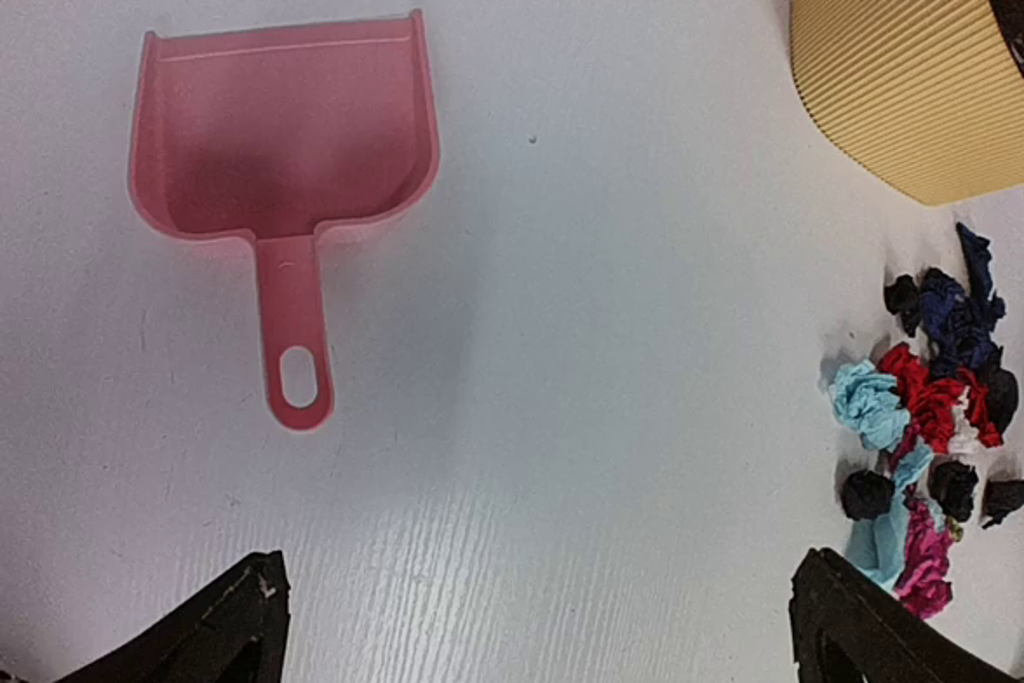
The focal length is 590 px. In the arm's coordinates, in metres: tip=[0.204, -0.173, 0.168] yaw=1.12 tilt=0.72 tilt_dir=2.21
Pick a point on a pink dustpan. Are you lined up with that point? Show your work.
Pink dustpan: pixel (281, 136)
Going straight down, the gripper lands at: (396, 476)
Offset right in the image: about -0.062 m
Offset up in the image: about 0.152 m
Image right, in the arm's axes = (cos(yaw), sin(yaw)) = (cos(1.12), sin(1.12)) = (0.436, 0.900)
Image up, in the arm's axes = (-sin(yaw), cos(yaw)) = (-0.900, 0.436)
Move = offset right * image right + offset up * image up = -0.062 * (0.436, 0.900) + 0.152 * (-0.900, 0.436) = (-0.164, 0.010) m
Goal = tip + move = (0.204, -0.173) + (-0.164, 0.010) = (0.040, -0.163) m
Distance to move = sqrt((-0.164)^2 + 0.010^2) = 0.164 m
Lined up (within 0.02 m)? 0.164 >= 0.02, so no
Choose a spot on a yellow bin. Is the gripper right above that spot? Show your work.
Yellow bin: pixel (908, 75)
Going straight down, the gripper lands at: (396, 476)
Offset right in the image: about 0.264 m
Offset up in the image: about 0.216 m
Image right, in the arm's axes = (cos(yaw), sin(yaw)) = (cos(1.12), sin(1.12)) = (0.436, 0.900)
Image up, in the arm's axes = (-sin(yaw), cos(yaw)) = (-0.900, 0.436)
Move = offset right * image right + offset up * image up = 0.264 * (0.436, 0.900) + 0.216 * (-0.900, 0.436) = (-0.079, 0.332) m
Goal = tip + move = (0.204, -0.173) + (-0.079, 0.332) = (0.125, 0.159) m
Distance to move = sqrt((-0.079)^2 + 0.332^2) = 0.341 m
Lined up (within 0.02 m)? 0.341 >= 0.02, so no
